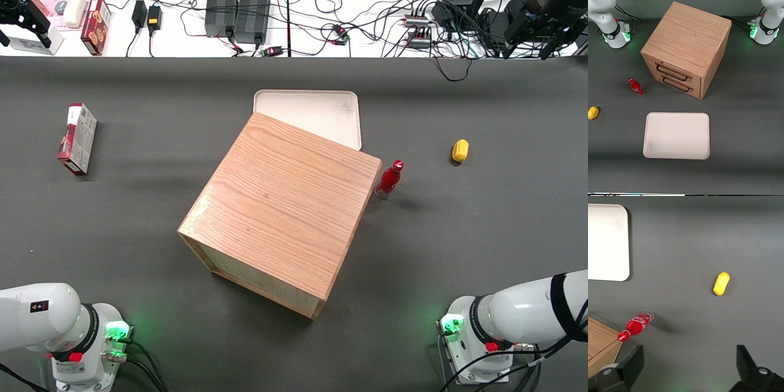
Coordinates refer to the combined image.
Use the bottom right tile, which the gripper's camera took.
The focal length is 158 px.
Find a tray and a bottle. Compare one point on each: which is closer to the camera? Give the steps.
Tray: at (596, 242), depth ≈ 57.6 cm
Bottle: at (635, 326), depth ≈ 50.1 cm
Compare the depths: 50.1 < 57.6
Closer: bottle
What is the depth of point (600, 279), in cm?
60.2
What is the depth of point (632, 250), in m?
0.58
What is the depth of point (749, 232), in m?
0.54
